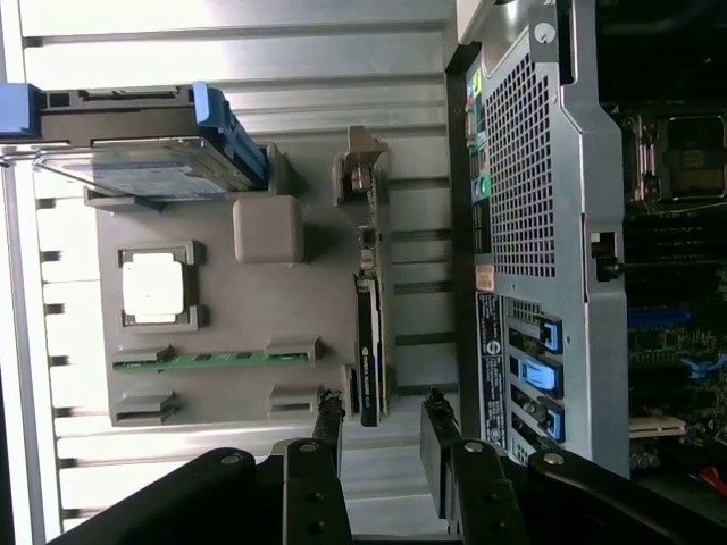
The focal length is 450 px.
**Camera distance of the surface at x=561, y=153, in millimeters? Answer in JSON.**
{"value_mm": 189}

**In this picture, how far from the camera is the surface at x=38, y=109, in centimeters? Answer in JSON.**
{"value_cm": 18.0}

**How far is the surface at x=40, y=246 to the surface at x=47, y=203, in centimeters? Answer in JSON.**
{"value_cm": 3.3}

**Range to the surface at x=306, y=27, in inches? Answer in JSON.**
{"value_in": 13.2}

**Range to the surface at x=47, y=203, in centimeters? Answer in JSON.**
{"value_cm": 33.6}

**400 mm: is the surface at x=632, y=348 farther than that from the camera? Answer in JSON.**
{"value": false}

